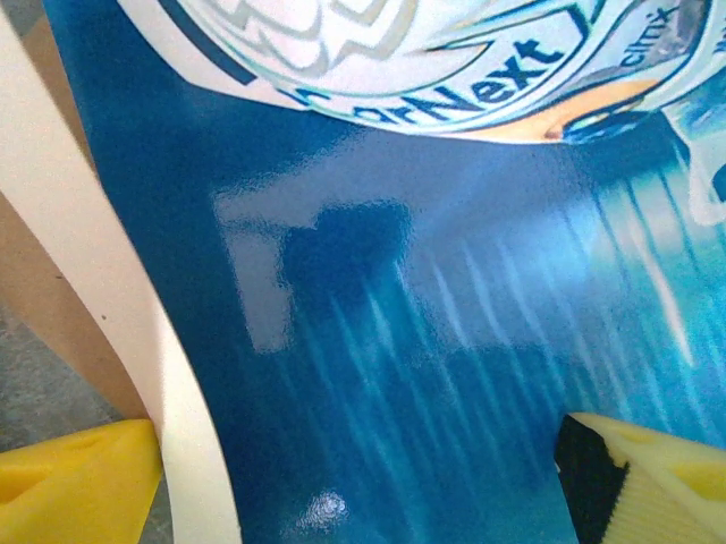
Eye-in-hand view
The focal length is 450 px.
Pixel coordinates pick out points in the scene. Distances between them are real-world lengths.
straight-line distance point 661,460 to point 626,496	0.8 cm.
point 40,439-point 661,460 closer to camera	Point 661,460.
farthest of point 212,149 and point 626,496	Point 212,149.
